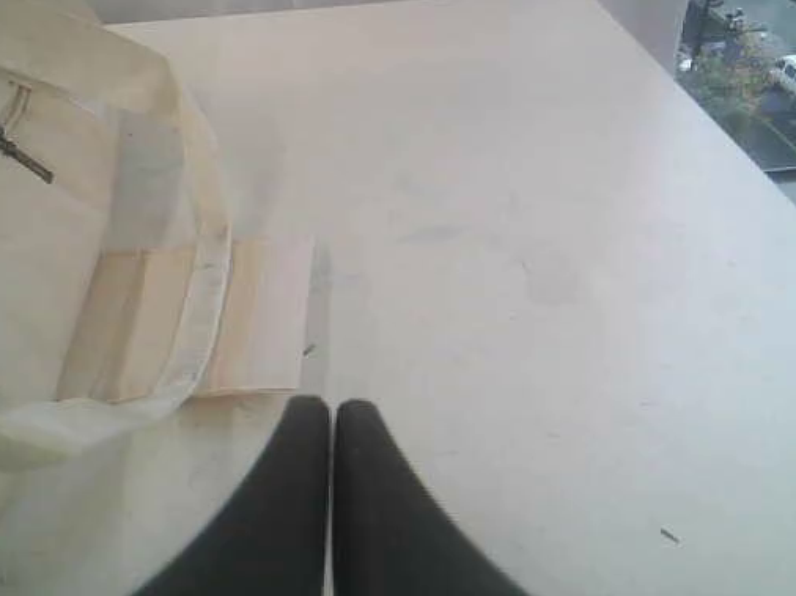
Along the approach direction, how far is the grey zipper slider at (35, 167) past the fingertips (cm)? A rough figure will do.
Answer:
In the pointing direction, the distance still to close between the jaws and the grey zipper slider at (35, 167) is 22 cm.
Check: the grey zipper slider at (35, 167) lies to the left of the end effector? Return a boolean.
Answer:
True
